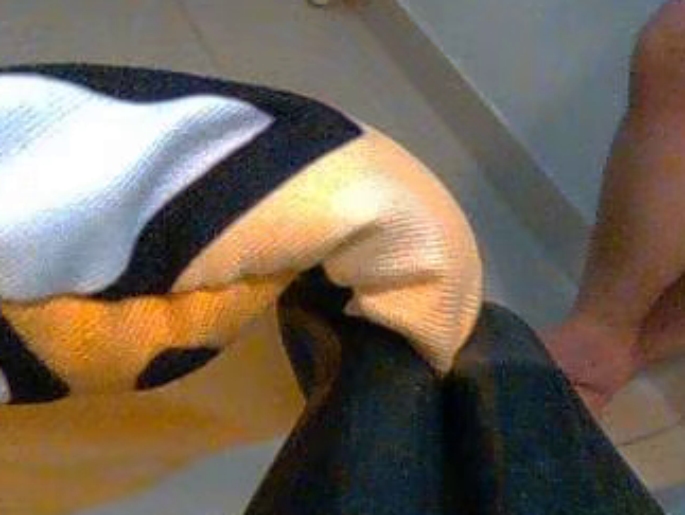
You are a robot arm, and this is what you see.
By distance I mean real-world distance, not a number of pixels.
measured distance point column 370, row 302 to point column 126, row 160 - 2.5 centimeters
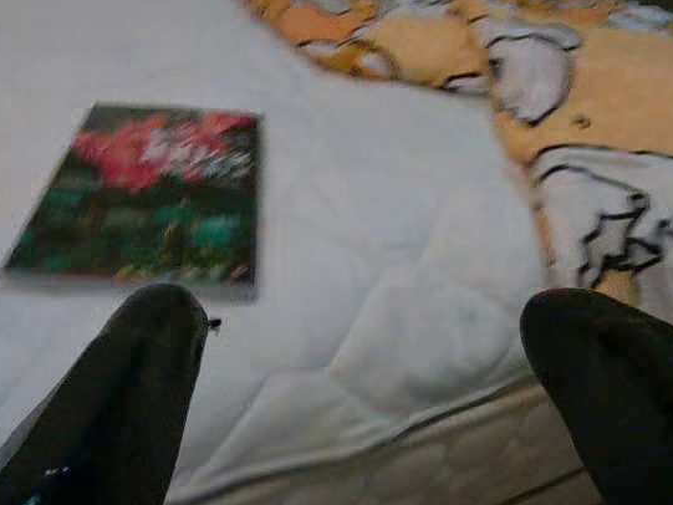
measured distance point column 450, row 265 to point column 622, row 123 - 25.4 centimeters
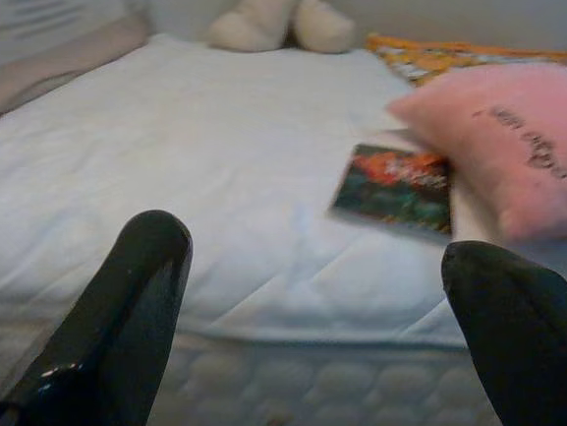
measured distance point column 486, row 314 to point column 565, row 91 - 47.7 centimeters
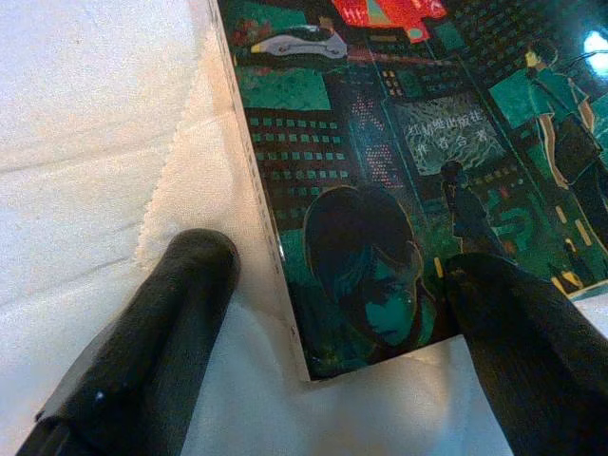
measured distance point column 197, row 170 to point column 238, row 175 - 1.1 centimeters
